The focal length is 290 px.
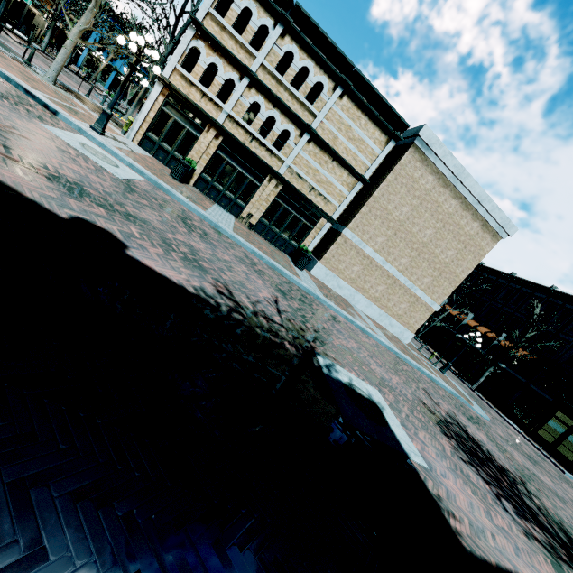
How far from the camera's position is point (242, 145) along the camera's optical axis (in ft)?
49.8

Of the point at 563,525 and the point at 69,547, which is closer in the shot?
the point at 69,547

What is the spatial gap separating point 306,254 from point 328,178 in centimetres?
470

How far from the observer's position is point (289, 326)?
6.62 meters

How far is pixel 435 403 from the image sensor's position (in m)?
10.2

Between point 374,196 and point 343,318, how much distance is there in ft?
28.5

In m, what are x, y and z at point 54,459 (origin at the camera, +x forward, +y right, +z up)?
(1.65, -1.33, -0.99)

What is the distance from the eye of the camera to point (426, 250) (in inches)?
742

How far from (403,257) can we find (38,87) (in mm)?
19174

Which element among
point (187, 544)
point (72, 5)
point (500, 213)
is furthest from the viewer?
point (72, 5)

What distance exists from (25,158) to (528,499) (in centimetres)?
1366

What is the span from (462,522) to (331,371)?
2.93 m

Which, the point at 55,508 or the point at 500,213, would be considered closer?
the point at 55,508

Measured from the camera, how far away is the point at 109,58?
121ft

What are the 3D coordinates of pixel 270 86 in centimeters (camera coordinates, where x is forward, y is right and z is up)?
(1452, -80, 1006)

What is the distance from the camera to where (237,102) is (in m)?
14.6

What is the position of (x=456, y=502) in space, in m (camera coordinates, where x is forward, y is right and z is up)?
(4.66, 2.74, -3.48)

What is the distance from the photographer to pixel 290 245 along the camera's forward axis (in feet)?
57.7

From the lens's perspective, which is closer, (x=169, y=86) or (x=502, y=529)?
(x=502, y=529)

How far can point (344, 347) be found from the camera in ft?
27.3

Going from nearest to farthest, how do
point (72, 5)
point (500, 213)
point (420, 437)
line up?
point (420, 437) → point (500, 213) → point (72, 5)

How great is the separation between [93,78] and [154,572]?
2034 inches

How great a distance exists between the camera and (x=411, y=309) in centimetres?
2019
